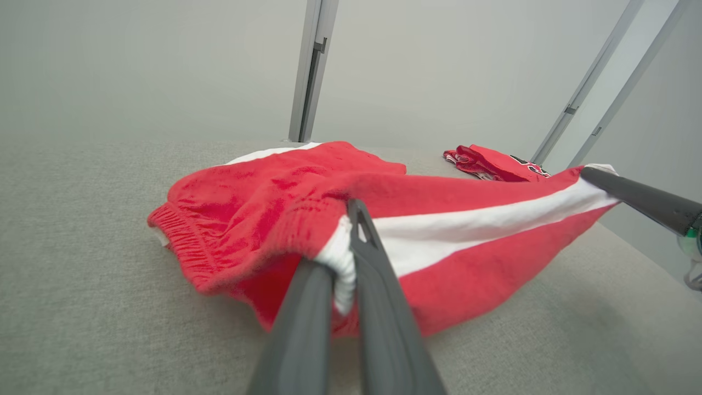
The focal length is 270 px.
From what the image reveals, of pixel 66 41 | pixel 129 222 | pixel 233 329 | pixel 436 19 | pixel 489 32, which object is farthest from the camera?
pixel 489 32

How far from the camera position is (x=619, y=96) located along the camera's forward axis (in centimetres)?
103.8

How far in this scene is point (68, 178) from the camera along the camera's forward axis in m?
0.235

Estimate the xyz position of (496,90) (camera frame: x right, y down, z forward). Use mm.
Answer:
(491, -334, 893)

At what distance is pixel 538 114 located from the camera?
1043 mm

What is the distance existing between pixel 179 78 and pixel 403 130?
0.610 m

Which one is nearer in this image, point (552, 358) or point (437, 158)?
point (552, 358)

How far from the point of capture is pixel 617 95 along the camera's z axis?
1.038 meters

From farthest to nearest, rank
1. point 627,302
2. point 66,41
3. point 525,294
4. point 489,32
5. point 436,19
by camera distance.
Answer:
point 489,32
point 436,19
point 66,41
point 627,302
point 525,294

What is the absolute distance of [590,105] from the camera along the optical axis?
1118 mm

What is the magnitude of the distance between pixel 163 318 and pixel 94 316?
38 mm

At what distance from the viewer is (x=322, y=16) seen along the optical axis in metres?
0.591

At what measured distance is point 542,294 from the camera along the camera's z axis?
274mm

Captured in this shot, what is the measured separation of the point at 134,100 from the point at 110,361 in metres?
0.590

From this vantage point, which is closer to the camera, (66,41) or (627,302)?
(627,302)

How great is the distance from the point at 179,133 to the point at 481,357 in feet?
2.278

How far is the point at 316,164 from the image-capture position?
350 mm

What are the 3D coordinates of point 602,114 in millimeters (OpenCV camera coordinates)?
(1060, -319, 1089)

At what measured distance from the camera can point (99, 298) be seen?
0.159 meters

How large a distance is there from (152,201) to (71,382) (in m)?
0.144

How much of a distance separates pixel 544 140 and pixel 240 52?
1253 mm

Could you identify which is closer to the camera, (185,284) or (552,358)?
(185,284)

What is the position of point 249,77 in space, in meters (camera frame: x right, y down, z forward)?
(-0.230, -0.256, 0.603)
